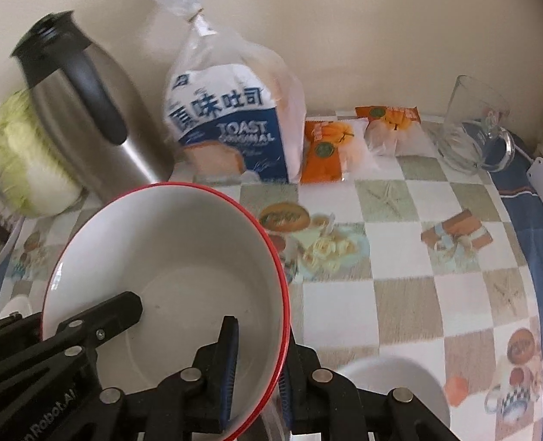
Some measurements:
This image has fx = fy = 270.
depth diff point (299, 281) - point (158, 397) (m): 0.181
distant one of point (291, 179), point (190, 142): point (291, 179)
point (59, 222) depth estimate (m): 0.336
point (185, 384) depth (m): 0.065
depth reading for point (467, 303) (m): 0.200
estimated 3D distance, point (158, 397) to point (299, 281) (m): 0.190
